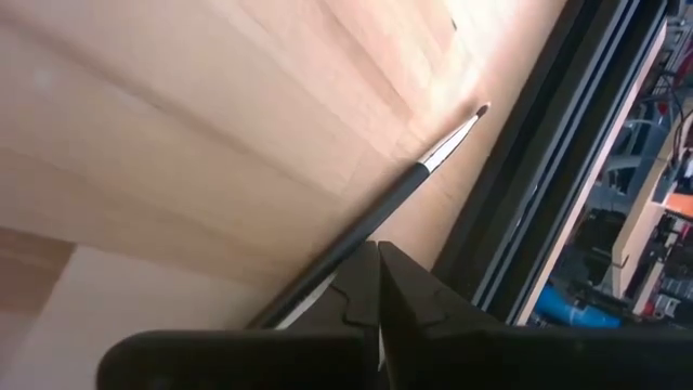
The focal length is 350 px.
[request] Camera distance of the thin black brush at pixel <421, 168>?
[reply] The thin black brush at pixel <421, 168> sits about 11.7 cm away.
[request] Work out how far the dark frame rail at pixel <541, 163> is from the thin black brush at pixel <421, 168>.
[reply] Best guess: 6.6 cm.
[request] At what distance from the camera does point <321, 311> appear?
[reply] Point <321, 311> sits about 6.4 cm away.
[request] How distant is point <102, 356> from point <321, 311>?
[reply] Around 4.5 cm, point to point.
